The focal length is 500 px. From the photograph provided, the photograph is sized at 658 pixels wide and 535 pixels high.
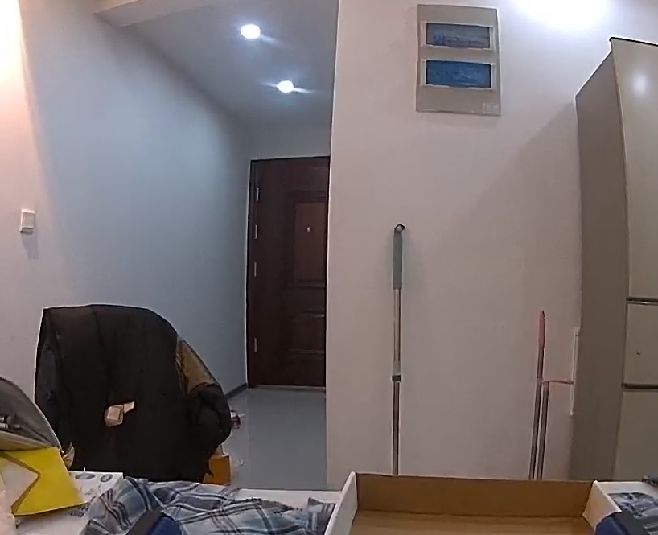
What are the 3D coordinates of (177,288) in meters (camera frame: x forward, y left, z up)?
(3.296, 1.041, -0.113)

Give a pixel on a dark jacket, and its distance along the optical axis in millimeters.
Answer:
(125, 392), 1401 millimeters

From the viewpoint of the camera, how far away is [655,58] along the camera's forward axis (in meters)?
1.19

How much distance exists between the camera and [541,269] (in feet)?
5.54

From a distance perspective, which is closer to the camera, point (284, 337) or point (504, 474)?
point (504, 474)

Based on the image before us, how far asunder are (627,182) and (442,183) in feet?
2.33

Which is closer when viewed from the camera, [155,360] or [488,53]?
[155,360]

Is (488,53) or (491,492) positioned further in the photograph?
(488,53)

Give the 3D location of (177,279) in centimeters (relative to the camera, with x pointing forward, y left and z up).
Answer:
(330.7, 104.3, -5.3)

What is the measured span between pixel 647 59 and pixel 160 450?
1.92 metres

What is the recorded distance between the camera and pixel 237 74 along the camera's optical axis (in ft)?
10.98

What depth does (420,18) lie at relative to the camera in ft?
6.03

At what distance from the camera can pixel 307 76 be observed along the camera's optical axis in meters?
3.42

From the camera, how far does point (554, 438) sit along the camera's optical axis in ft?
5.30

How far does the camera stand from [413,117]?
5.975 feet

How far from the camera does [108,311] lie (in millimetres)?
1467

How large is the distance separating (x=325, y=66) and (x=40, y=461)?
3197mm

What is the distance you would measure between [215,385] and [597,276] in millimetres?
1295
